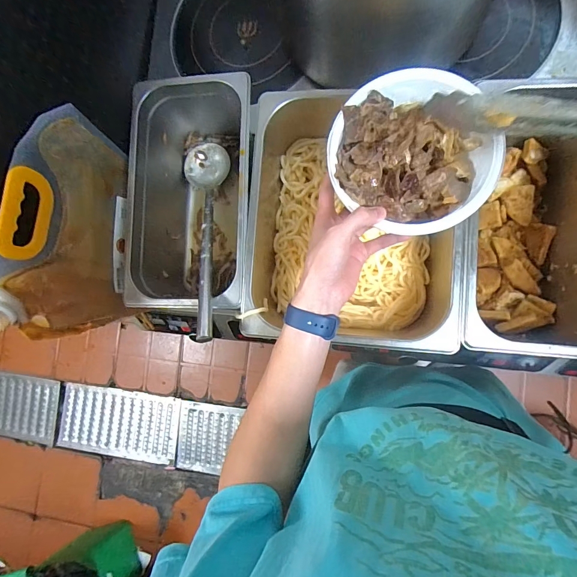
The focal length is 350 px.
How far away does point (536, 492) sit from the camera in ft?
0.756

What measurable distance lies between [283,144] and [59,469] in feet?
5.957

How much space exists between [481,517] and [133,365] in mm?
1624

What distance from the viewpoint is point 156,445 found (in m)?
1.567

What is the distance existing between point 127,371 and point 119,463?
400mm

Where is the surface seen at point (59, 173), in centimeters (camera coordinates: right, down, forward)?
(-28.5, -14.3, 43.7)

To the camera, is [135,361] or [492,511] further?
[135,361]

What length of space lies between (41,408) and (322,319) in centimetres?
188.8

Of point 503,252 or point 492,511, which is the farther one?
point 503,252

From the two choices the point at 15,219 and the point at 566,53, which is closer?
the point at 15,219

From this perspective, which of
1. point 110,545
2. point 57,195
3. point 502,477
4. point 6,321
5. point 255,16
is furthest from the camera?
point 110,545

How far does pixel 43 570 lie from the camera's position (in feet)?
3.505

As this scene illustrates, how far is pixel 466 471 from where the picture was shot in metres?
0.255

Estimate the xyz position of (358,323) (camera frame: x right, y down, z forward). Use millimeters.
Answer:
(98, 49, 496)

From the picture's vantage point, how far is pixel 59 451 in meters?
1.637

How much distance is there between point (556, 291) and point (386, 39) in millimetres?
443

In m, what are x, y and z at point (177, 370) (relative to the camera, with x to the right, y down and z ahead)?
(-0.491, 0.364, 1.555)

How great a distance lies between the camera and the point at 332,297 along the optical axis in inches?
14.67

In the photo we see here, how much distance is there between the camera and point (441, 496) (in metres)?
0.255

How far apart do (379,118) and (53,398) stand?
1.920 meters

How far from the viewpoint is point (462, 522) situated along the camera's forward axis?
232 millimetres

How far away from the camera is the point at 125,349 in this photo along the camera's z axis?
1613mm

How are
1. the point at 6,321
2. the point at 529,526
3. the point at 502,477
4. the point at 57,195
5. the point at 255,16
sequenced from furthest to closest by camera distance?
the point at 255,16, the point at 57,195, the point at 6,321, the point at 502,477, the point at 529,526
